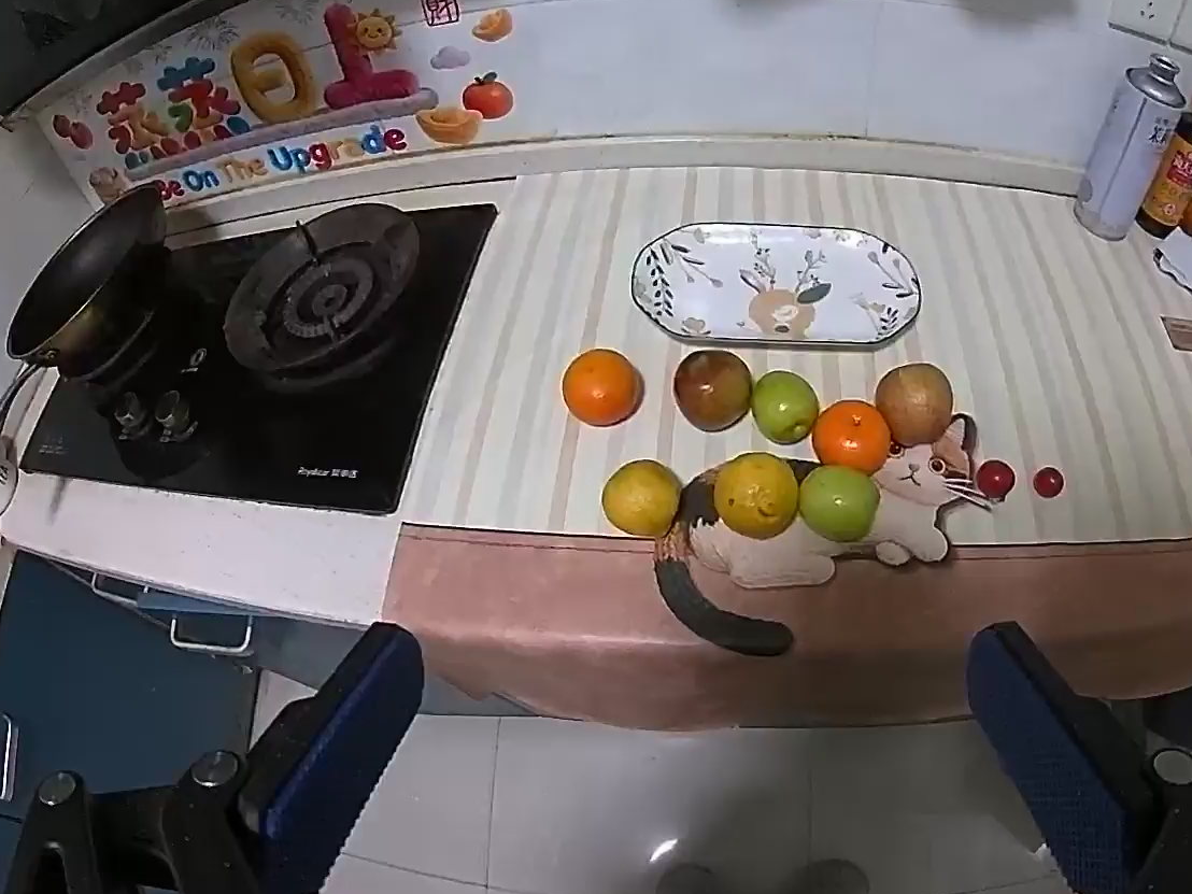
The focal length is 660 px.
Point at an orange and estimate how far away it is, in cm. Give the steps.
Position in the image: (599, 386)
Edge pixels: (572, 360), (630, 418)
Size in pixels = sqrt((630 - 572)^2 + (418 - 360)^2) = 82 px
True size ≈ 6.8 cm
Distance from the camera = focal length * true size / size in pixels = 660 * 6.8 / 82 = 54.7 cm
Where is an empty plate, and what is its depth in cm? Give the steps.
Position in the image: (891, 288)
Edge pixels: (630, 283), (920, 288)
Size in pixels = sqrt((920 - 630)^2 + (288 - 283)^2) = 290 px
True size ≈ 28.2 cm
Distance from the camera = focal length * true size / size in pixels = 660 * 28.2 / 290 = 64.2 cm
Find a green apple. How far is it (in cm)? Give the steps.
Position in the image: (785, 406)
Edge pixels: (751, 397), (816, 418)
Size in pixels = sqrt((816 - 751)^2 + (418 - 397)^2) = 68 px
True size ≈ 5.4 cm
Distance from the camera = focal length * true size / size in pixels = 660 * 5.4 / 68 = 52.4 cm
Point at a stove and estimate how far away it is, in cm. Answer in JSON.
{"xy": [429, 304], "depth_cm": 65.1}
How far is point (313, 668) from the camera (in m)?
0.644
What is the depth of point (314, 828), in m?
0.072
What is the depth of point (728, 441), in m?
0.554
